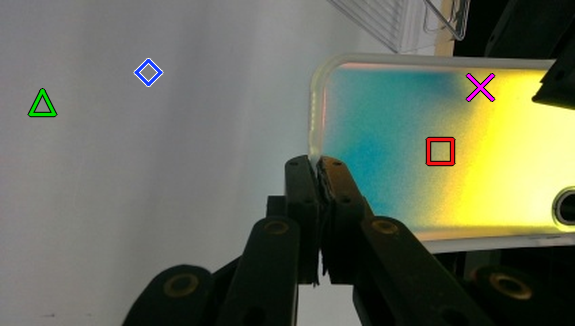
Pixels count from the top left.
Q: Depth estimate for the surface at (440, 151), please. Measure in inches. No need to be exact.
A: 4
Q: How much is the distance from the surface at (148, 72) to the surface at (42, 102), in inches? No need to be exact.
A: 2
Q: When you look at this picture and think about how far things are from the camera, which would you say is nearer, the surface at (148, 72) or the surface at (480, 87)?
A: surface at (480, 87)
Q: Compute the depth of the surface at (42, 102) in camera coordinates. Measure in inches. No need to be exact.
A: 6
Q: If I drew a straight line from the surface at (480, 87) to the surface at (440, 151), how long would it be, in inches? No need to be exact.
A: 1
